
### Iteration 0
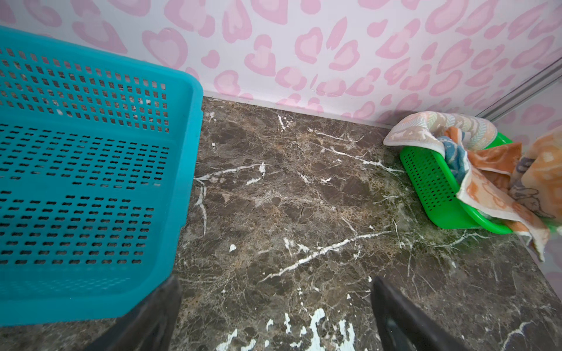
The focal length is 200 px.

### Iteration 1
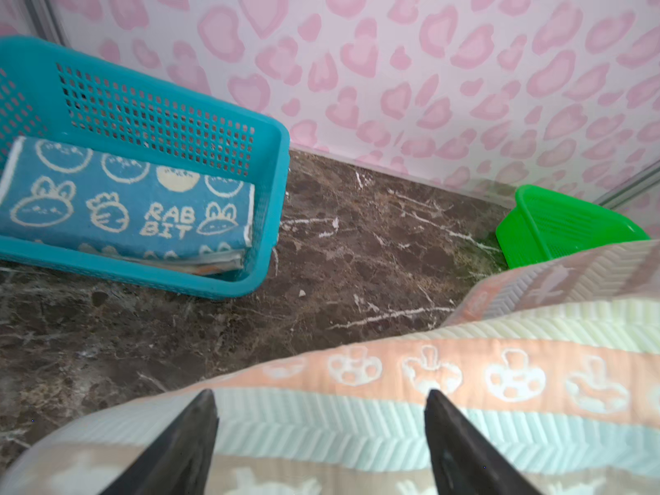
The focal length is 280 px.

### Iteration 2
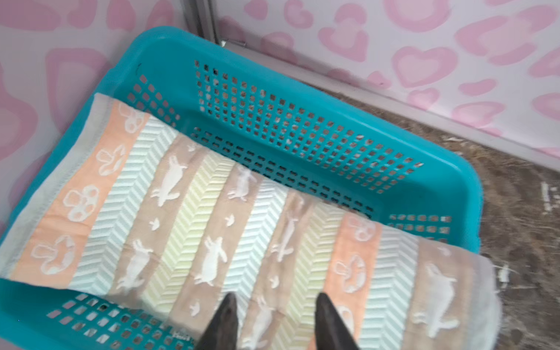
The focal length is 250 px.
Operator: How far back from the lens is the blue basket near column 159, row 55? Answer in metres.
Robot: ~0.238 m
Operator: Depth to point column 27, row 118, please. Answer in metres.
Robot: ~0.171 m
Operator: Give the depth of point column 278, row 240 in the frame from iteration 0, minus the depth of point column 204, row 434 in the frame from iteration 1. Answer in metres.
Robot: 0.225 m
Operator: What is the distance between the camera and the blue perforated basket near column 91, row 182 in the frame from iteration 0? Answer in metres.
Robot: ~0.261 m
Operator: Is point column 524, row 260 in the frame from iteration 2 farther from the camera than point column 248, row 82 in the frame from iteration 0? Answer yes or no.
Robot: no
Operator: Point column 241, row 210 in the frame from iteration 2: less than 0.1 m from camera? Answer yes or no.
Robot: no
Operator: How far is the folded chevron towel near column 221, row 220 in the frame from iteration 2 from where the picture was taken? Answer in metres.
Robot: ~0.234 m
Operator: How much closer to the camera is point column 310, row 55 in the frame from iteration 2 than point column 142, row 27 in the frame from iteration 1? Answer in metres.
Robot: 0.056 m
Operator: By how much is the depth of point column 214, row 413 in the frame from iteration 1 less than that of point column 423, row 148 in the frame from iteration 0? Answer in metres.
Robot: 0.339 m
